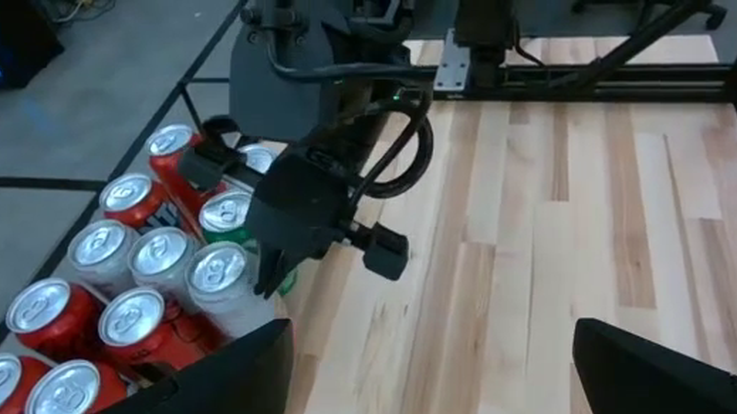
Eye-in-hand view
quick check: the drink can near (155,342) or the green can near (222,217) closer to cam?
the drink can
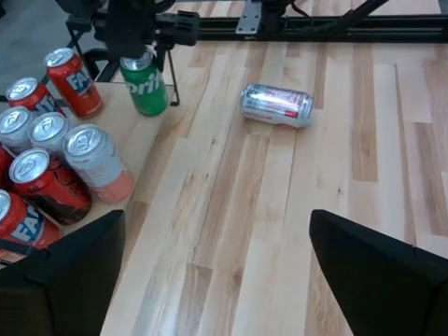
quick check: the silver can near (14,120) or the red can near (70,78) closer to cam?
the silver can
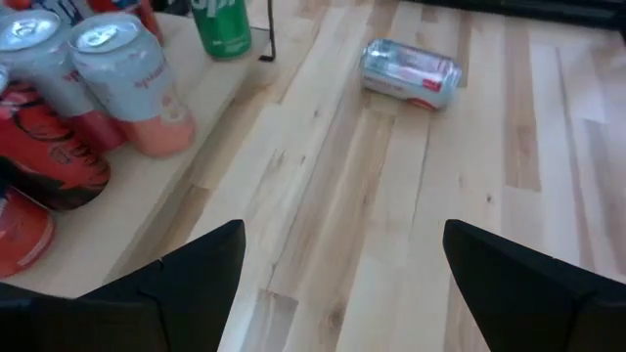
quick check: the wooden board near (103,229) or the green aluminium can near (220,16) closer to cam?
the wooden board
